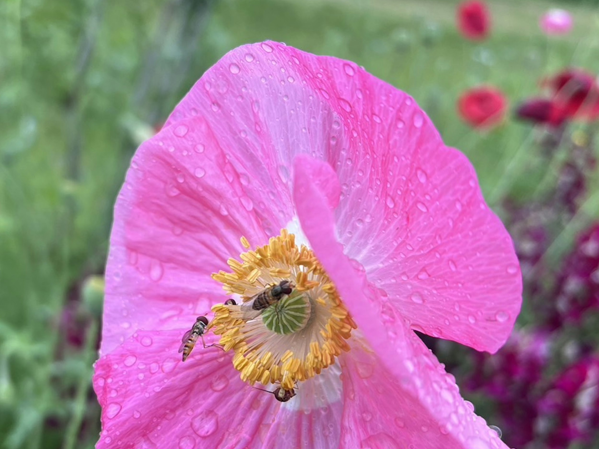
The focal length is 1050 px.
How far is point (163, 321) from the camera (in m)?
0.167
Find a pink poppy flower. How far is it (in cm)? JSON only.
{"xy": [319, 341], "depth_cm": 15.8}
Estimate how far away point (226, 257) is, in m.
0.167
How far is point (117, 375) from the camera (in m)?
0.155
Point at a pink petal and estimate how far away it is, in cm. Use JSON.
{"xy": [409, 425], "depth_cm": 14.4}
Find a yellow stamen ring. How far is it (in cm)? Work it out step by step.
Pixel: (285, 320)
Opposite edges: (265, 244), (296, 384)
Size in pixels = √((296 − 265)² + (384 − 244)²) = 143 px
Real size ≈ 2.2 cm
Depth = focal length × real size ÷ size in pixels = 1050 × 2.2 ÷ 143 = 16.2 cm
